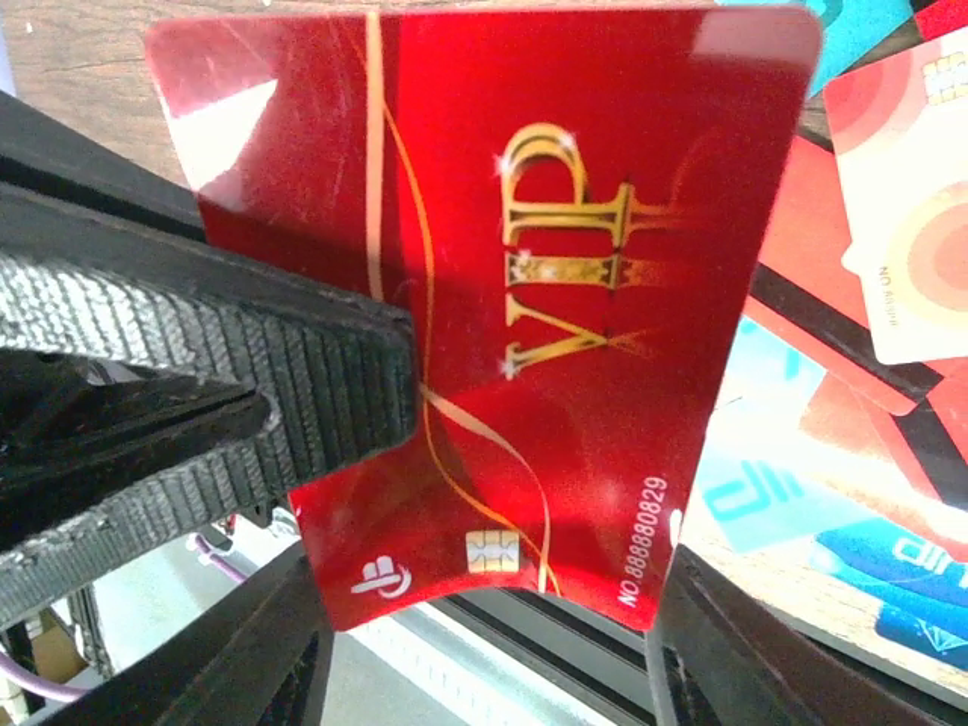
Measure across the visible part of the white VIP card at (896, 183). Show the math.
True size ≈ 8.7 cm
Edge pixels: (896, 55), (896, 363)
Apparent size = 363 − 55 = 308 px
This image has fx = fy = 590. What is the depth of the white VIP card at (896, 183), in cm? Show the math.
Depth = focal length × true size ÷ apparent size = 590 × 8.7 ÷ 308 = 16.7 cm
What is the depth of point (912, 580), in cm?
19.3
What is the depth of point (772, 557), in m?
0.221
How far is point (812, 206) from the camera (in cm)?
18.1
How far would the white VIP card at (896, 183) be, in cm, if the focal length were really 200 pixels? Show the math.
Depth = focal length × true size ÷ apparent size = 200 × 8.7 ÷ 308 = 5.6 cm
